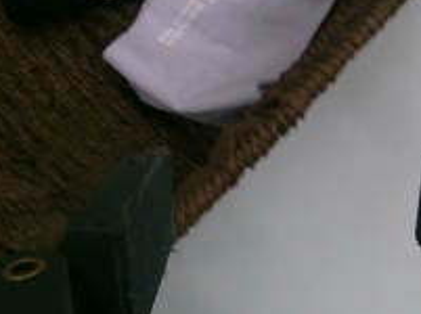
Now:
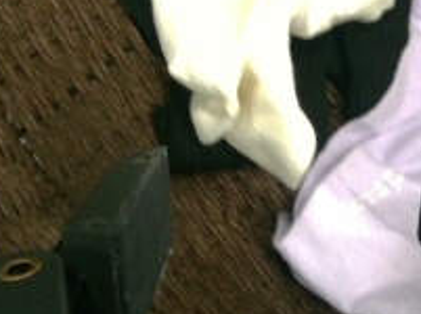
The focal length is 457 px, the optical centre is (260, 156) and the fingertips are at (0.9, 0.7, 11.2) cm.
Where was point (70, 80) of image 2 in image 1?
out of view
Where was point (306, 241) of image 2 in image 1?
[133, 52]
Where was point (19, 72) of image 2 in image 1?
out of view
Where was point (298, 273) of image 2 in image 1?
[137, 87]
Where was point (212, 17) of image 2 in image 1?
out of view
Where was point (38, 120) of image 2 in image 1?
out of view
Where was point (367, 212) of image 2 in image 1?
[191, 28]
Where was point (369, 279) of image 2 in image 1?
[198, 81]
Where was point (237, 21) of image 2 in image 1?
out of view
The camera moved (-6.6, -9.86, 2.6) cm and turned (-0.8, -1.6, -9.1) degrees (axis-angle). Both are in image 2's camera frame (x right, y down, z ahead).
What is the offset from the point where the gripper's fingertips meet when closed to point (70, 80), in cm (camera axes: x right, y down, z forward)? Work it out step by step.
Match in image 1: out of view, so can't triangulate
Depth ≈ 21.9 cm
Right of the camera = (x − centre x) × depth ÷ focal length = (70 − 260) × 21.9 ÷ 457 = -9.1 cm
Down from the camera = (y − centre y) × depth ÷ focal length = (80 − 156) × 21.9 ÷ 457 = -3.6 cm
From the fingertips = (right, down, depth) − fingertips = (-9.1, -3.6, 21.9) − (0.9, 0.7, 11.2) = (-10.0, -4.3, 10.7) cm
Would the fingertips close on that exact spot? no
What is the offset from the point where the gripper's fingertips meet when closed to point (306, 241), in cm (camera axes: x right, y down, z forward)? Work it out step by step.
Match in image 1: (133, 52)
Lens distortion: small
Corrected for the turn = (133, 52) rotated by (0.8, 1.6, 9.1) degrees = (165, 28)
Shift in y = 28 − 241 = -213 px
Pixels from centre = 28 − 156 = -128 px
Depth = (focal length × move down − pixels from centre × move ahead) ÷ shift = (457 × (-9.86) − (-128) × 2.6) ÷ (-213) = (-4506.02 − (-332.8)) ÷ (-213) = -4173.22 ÷ (-213) = 19.6 cm
Right of the camera = (x − centre x) × depth ÷ focal length = (306 − 260) × 19.6 ÷ 457 = 2.0 cm
Down from the camera = (y − centre y) × depth ÷ focal length = (241 − 156) × 19.6 ÷ 457 = 3.6 cm
From the fingertips = (right, down, depth) − fingertips = (2.0, 3.6, 19.6) − (0.9, 0.7, 11.2) = (1.1, 2.9, 8.4) cm
Would the fingertips close on that exact spot? no
